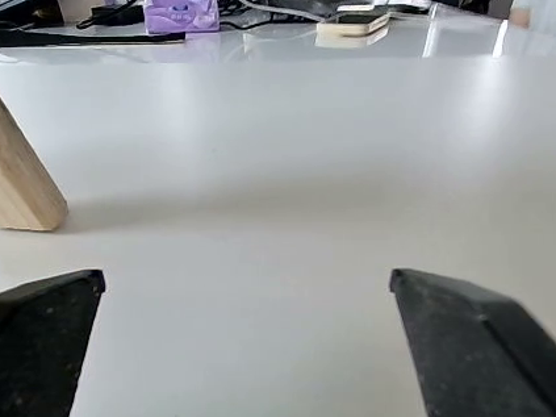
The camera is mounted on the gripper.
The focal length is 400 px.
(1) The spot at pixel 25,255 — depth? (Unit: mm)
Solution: 162
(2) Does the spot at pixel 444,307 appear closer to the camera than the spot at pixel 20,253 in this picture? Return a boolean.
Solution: true
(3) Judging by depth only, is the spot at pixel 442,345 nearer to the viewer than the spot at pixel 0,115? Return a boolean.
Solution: true
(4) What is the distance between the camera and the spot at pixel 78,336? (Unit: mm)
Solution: 85
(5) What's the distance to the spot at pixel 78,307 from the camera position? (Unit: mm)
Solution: 87
